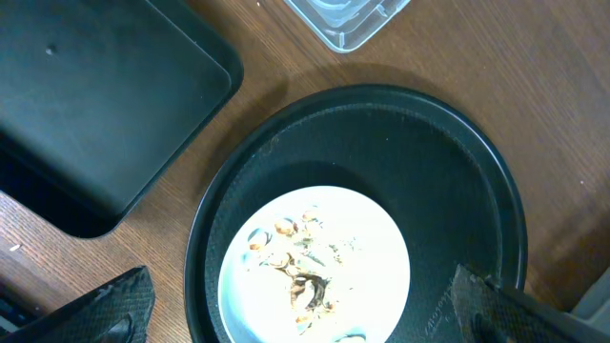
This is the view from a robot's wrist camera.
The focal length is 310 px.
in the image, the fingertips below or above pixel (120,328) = above
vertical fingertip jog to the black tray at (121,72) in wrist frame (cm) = 3.3 up
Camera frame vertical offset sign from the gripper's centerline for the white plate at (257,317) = down
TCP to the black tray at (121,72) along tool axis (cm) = 20.0
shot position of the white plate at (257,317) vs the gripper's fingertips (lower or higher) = lower
